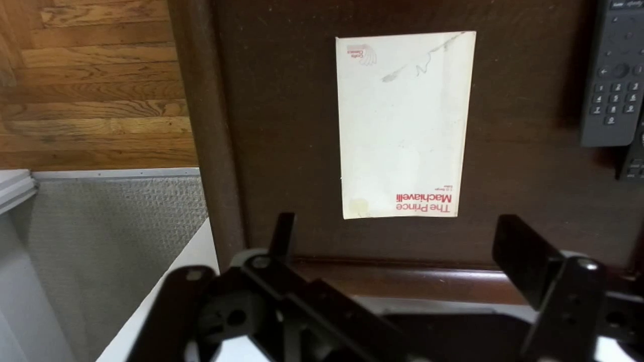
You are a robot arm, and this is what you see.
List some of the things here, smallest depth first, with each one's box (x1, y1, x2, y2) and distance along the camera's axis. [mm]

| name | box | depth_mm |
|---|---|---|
| black remote control | [581, 0, 644, 147] | 313 |
| white paperback book | [336, 32, 475, 219] | 362 |

